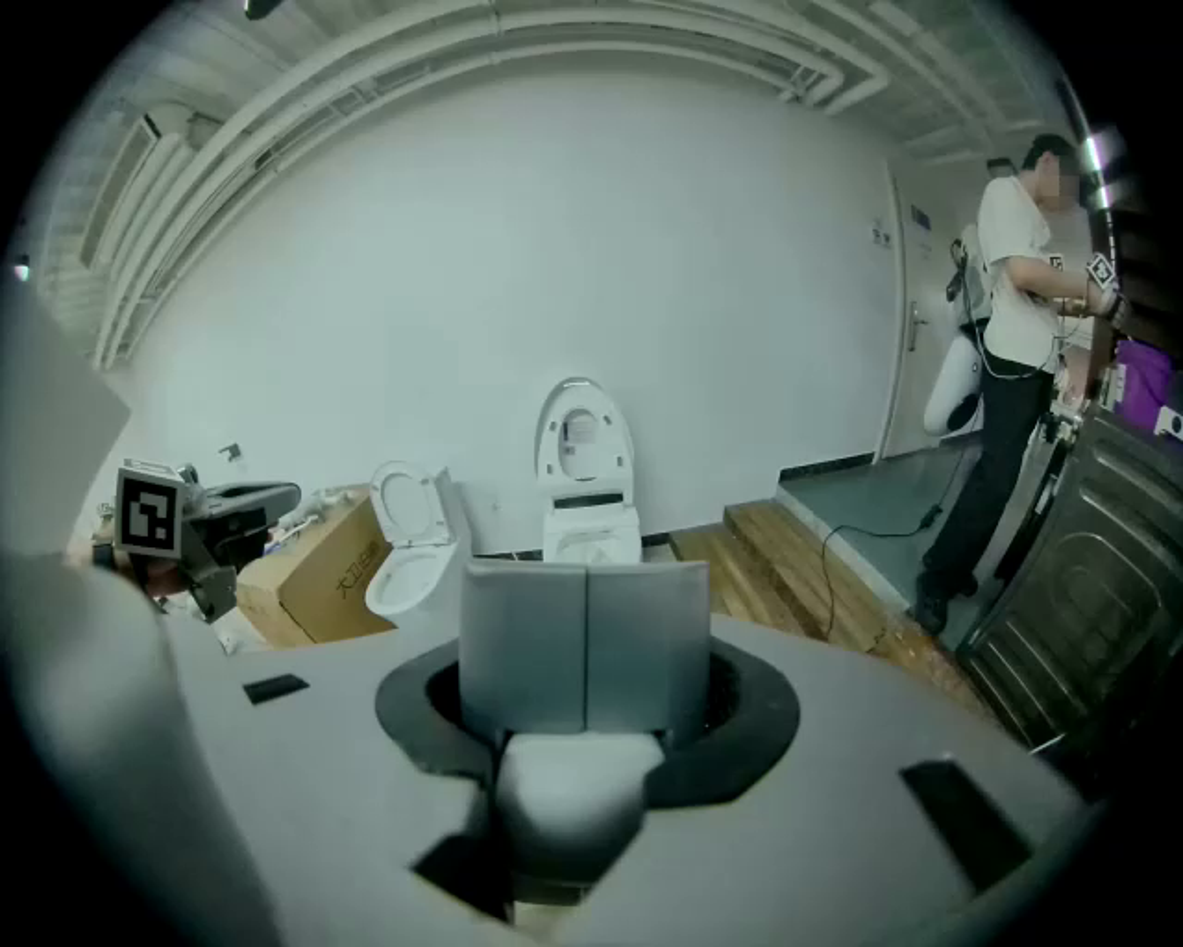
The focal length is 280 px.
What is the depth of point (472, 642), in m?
0.065
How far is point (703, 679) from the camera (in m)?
0.066
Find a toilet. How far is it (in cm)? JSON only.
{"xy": [586, 528], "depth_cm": 118.9}
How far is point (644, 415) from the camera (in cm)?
130.3
